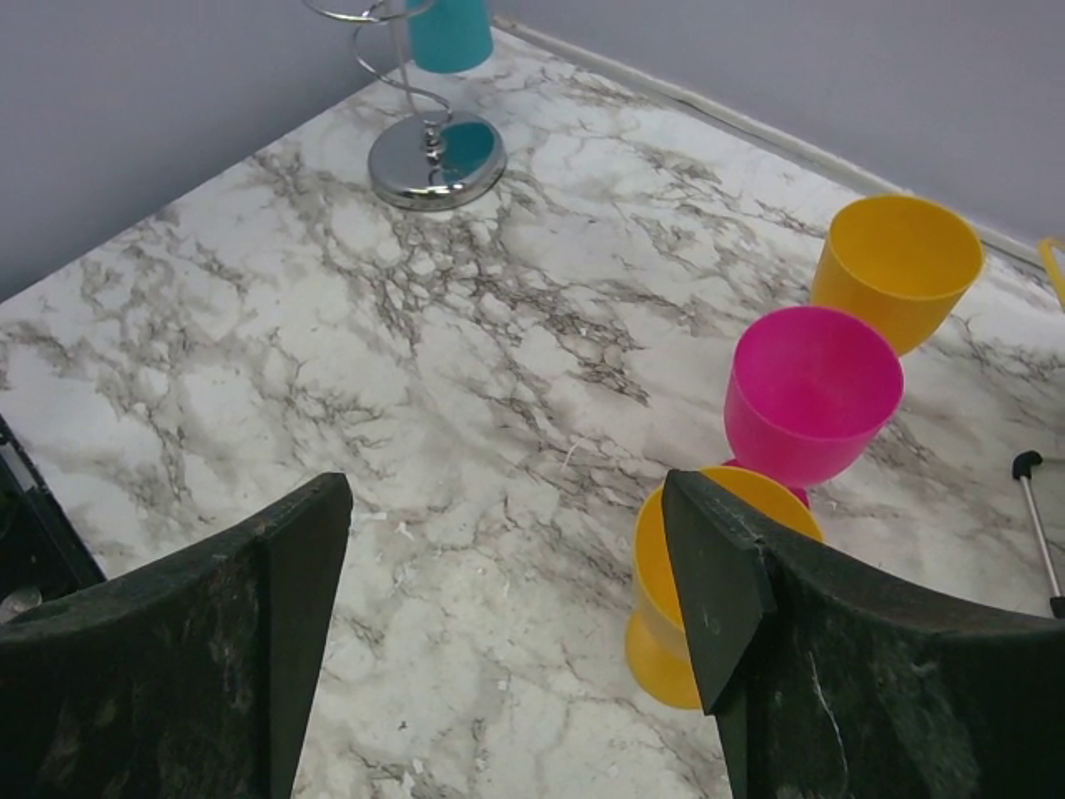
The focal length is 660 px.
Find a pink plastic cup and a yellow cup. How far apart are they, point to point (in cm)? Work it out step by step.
Pink plastic cup: at (816, 383), depth ≈ 37.9 cm
Yellow cup: at (901, 257), depth ≈ 40.2 cm
Offset in the image plane ≈ 10.1 cm
Depth offset = 40.2 - 37.9 = 2.3 cm
Distance = sqrt(offset in the image plane^2 + depth offset^2) = sqrt(10.1^2 + 2.3^2) = 10.4 cm
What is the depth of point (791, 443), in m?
0.32
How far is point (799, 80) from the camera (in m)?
0.65
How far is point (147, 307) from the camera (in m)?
0.62
